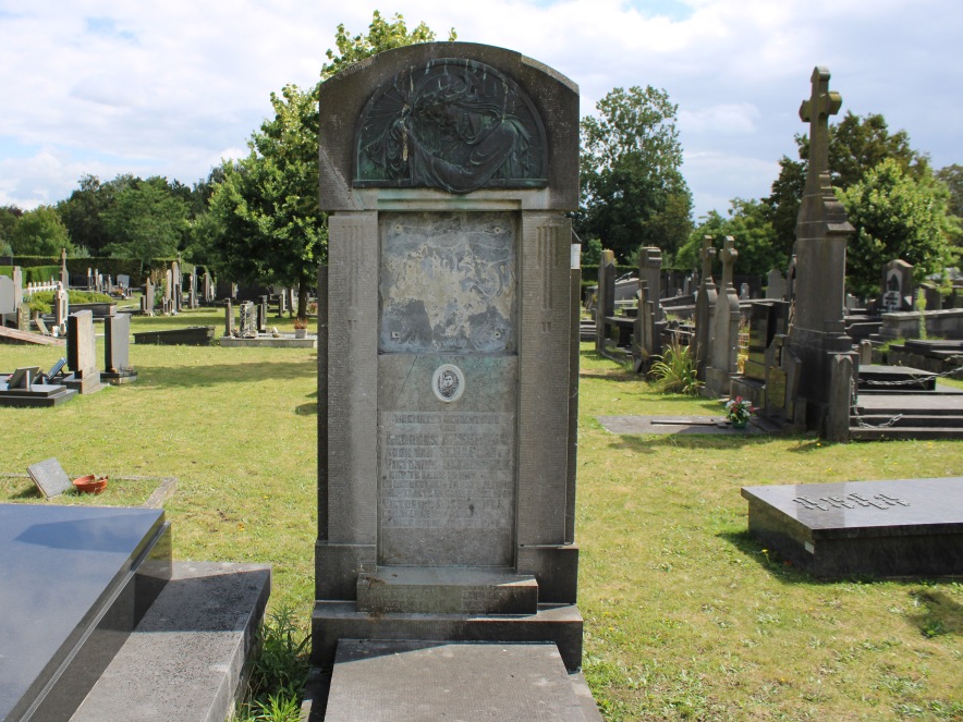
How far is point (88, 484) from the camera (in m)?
7.68
